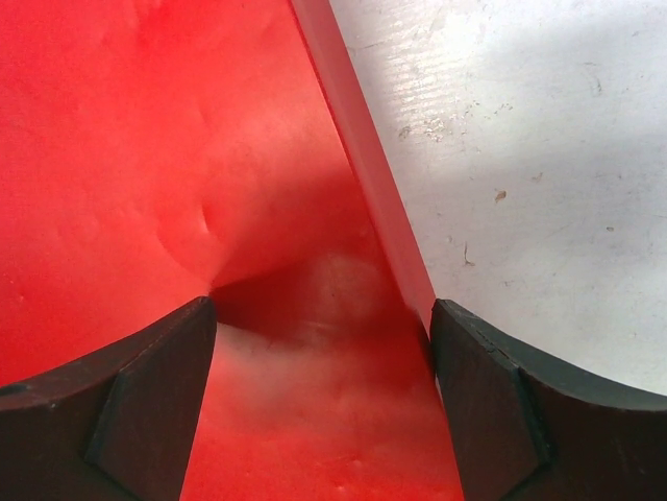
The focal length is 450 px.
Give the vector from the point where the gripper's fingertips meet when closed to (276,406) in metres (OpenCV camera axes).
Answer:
(-0.016, 0.036, 0.006)

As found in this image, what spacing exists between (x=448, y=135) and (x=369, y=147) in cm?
4.0

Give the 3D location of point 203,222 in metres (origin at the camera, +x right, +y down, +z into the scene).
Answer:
(-0.041, -0.009, 0.142)

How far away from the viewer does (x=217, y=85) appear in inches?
5.04

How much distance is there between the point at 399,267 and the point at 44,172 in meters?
0.122

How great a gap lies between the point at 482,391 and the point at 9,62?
16.9 cm

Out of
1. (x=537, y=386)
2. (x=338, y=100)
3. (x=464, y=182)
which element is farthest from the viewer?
(x=464, y=182)

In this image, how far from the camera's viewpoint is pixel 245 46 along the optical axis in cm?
12.3

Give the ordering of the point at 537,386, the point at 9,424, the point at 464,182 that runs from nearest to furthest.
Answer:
1. the point at 9,424
2. the point at 537,386
3. the point at 464,182

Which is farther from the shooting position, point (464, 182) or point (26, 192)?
point (464, 182)

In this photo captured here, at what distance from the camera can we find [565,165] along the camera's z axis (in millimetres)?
171

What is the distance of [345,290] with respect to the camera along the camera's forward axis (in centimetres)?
13.7

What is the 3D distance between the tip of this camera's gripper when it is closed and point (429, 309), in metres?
0.042

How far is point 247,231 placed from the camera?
0.139 meters

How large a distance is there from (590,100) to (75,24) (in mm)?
173

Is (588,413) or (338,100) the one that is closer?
(588,413)

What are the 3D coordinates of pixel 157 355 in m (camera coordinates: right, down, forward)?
(-0.038, 0.023, 0.098)

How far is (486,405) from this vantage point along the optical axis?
99 mm

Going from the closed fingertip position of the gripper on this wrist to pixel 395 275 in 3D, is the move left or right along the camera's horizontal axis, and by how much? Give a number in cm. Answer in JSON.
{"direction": "right", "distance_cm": 2.2}

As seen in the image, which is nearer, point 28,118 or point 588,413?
point 588,413

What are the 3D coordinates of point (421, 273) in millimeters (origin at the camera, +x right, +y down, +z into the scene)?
(35, 9, 182)

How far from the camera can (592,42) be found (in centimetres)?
15.7

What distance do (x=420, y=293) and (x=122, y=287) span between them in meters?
0.104

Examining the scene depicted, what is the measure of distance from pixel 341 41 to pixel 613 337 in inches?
6.36

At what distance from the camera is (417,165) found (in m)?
0.184

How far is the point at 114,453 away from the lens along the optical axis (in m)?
0.079

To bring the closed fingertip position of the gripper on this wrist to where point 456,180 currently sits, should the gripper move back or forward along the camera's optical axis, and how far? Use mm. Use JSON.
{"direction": "forward", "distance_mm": 33}
